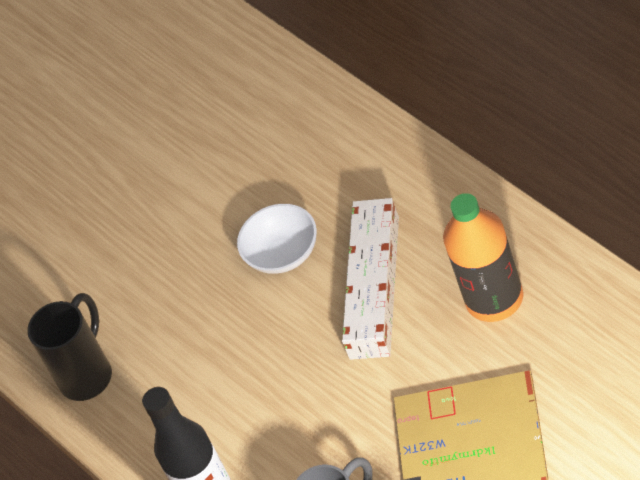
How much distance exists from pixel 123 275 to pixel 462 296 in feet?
1.429

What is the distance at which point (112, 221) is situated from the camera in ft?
10.156

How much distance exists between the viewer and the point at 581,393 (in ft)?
9.154

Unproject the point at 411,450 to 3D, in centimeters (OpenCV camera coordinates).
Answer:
(10.1, 23.3, 278.2)

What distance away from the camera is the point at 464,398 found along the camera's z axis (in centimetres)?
280.5

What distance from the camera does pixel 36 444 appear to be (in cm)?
369.5

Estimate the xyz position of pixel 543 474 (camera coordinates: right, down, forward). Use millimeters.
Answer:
(242, 254, 2724)

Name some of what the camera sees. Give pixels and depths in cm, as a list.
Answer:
- box [370,279]: 290.0 cm
- bottle [181,441]: 267.5 cm

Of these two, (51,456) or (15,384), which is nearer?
(15,384)

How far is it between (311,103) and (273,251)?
227mm

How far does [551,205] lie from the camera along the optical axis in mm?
3725

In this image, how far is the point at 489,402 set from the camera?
2.794 metres

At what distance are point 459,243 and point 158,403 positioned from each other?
1.278ft

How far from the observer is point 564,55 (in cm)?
388.6

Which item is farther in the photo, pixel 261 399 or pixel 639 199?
pixel 639 199

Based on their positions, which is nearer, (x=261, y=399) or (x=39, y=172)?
(x=261, y=399)

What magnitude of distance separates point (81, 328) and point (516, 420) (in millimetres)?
507

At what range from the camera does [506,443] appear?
9.048ft
